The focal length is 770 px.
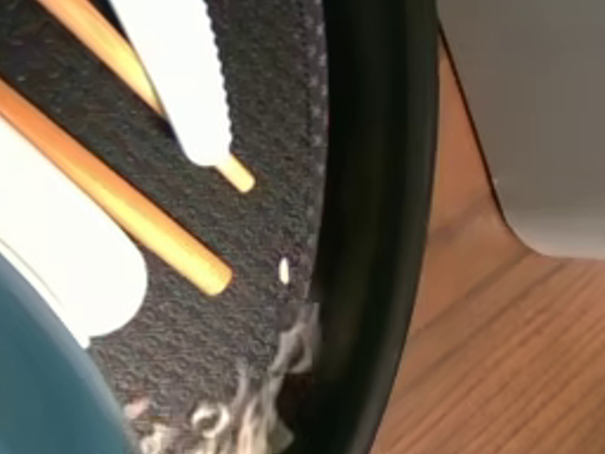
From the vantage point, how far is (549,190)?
0.206 m

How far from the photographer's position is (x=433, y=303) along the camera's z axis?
0.213 meters

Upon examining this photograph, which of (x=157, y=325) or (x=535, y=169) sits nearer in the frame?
(x=157, y=325)

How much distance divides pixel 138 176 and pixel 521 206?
109 mm

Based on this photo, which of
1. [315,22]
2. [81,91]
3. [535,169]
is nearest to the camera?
[81,91]

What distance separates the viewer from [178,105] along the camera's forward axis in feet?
0.510

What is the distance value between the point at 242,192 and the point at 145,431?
0.056 meters

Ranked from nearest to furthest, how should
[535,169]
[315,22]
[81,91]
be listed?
[81,91] → [315,22] → [535,169]

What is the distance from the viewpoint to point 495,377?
22.9 centimetres

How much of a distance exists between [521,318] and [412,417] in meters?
0.046

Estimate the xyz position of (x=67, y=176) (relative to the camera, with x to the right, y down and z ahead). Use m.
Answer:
(-0.045, -0.010, 0.143)

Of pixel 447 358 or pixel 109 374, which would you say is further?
pixel 447 358

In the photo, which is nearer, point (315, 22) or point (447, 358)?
point (315, 22)

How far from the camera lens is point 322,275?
0.601 feet

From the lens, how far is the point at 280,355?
0.180 metres

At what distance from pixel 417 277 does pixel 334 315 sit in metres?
0.020

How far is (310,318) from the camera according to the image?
0.183 metres

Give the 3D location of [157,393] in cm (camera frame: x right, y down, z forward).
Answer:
(-3.2, 3.6, 16.4)

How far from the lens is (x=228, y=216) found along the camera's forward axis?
168 millimetres

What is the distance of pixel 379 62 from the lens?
7.07 inches

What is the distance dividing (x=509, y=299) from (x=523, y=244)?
0.052ft

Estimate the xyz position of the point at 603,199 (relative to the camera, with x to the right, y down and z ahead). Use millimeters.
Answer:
(69, -6, 196)
